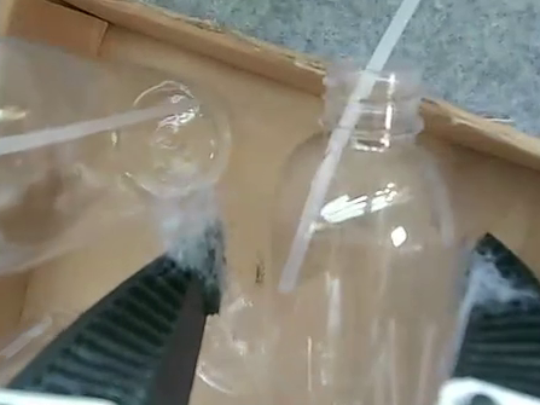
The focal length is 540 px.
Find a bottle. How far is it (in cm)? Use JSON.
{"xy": [0, 150], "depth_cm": 8.9}
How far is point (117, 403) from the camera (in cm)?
8.1
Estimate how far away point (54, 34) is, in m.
0.155
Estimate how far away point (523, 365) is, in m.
0.079
